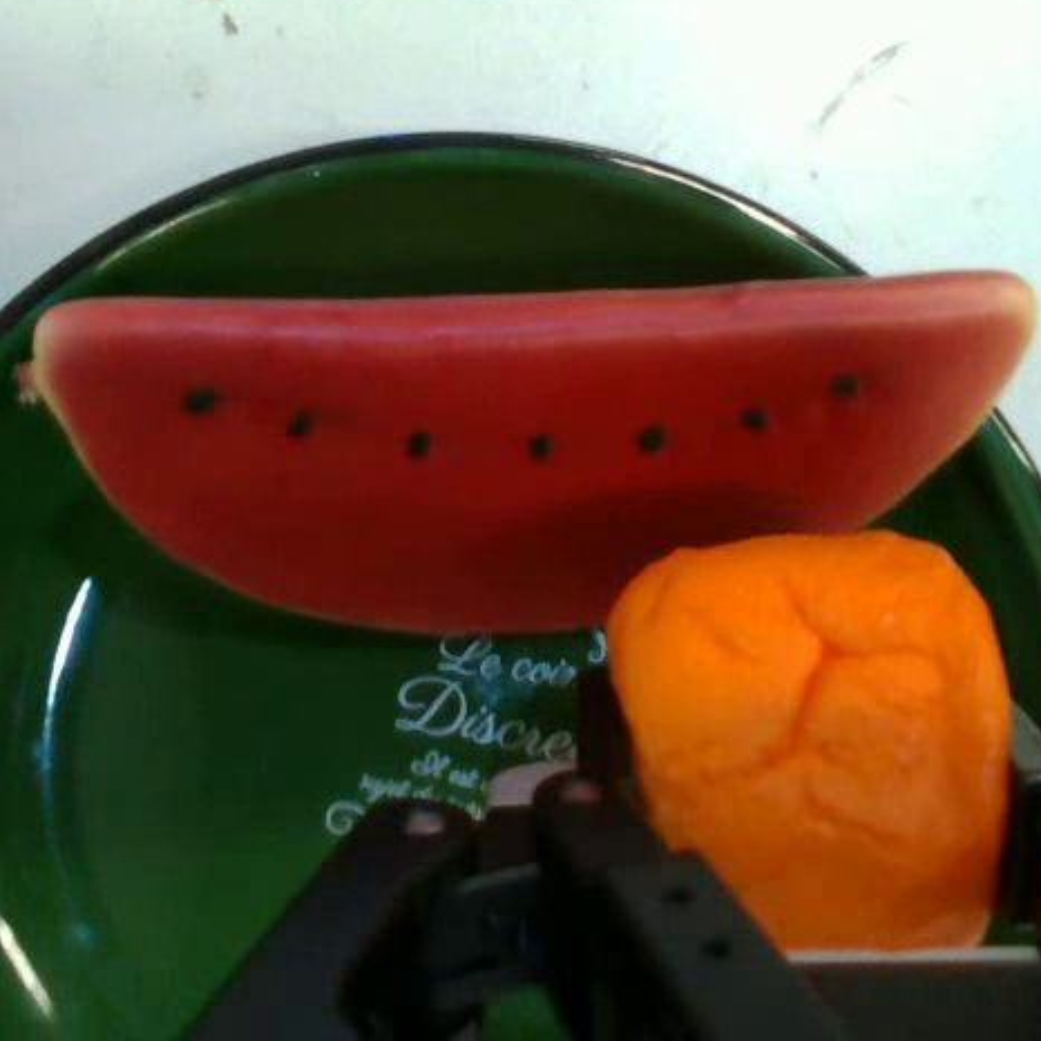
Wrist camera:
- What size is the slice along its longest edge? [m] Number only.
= 0.141
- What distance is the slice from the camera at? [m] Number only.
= 0.213
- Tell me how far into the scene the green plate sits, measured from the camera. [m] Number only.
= 0.255
